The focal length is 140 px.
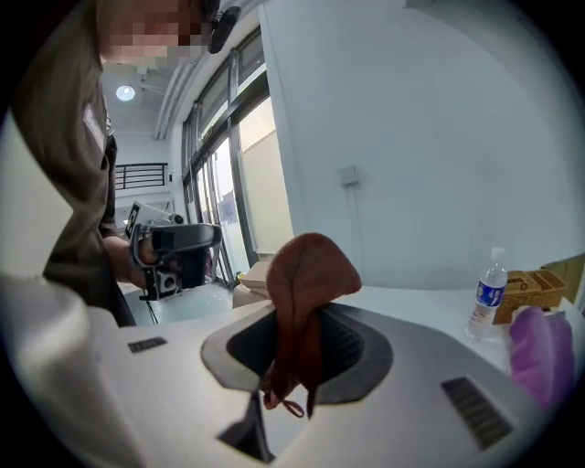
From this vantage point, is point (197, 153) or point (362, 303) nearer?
point (362, 303)

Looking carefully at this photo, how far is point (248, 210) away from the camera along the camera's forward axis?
1587 millimetres

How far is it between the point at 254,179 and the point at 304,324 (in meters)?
1.58

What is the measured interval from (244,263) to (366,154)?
181.0cm

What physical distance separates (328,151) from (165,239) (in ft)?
2.36

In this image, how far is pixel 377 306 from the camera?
0.40 m

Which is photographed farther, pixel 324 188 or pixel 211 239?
pixel 324 188

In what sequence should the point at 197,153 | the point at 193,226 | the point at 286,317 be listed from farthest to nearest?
1. the point at 197,153
2. the point at 193,226
3. the point at 286,317

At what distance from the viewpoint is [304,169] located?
714mm

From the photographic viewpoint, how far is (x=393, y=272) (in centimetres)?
54.0

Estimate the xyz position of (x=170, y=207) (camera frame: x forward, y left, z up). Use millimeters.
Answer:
(3150, 3549, 742)

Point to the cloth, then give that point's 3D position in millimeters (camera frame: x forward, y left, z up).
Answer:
[311,273], at (95, -12, -28)

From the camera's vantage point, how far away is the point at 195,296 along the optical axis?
203.9 cm

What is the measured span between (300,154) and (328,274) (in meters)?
0.78

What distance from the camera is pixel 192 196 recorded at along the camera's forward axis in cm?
279.2

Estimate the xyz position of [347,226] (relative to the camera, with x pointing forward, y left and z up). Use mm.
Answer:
(639, -259, 36)

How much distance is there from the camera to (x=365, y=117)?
0.47 metres

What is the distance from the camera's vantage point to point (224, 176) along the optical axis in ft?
5.83
